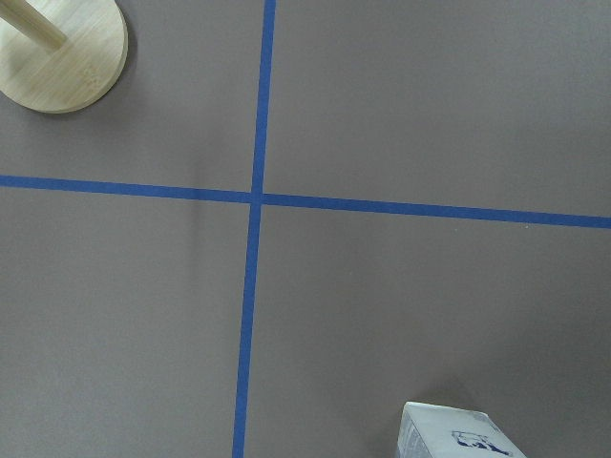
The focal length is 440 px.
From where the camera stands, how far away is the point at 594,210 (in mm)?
394

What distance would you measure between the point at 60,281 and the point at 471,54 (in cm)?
42.0

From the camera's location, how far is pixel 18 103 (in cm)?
38.9

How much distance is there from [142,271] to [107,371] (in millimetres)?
95

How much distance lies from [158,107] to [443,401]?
1.197 feet

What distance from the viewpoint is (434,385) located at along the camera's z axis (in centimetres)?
39.3

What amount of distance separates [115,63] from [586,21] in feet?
1.382

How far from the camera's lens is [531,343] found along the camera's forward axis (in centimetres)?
39.3

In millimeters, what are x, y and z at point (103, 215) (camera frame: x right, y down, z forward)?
(-181, -15, 398)

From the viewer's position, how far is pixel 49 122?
40.0cm

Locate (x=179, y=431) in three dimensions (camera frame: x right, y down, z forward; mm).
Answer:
(-113, 178, 395)

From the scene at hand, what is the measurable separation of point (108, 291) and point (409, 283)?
10.56 inches

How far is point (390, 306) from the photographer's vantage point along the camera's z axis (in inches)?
15.53

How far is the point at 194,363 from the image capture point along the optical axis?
15.56 inches

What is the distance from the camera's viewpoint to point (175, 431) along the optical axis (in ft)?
1.294

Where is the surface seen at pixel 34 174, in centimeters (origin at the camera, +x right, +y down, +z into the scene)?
(-24.4, -5.2, 40.0)

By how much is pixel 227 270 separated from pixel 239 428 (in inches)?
5.55

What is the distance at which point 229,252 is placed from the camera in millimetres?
396
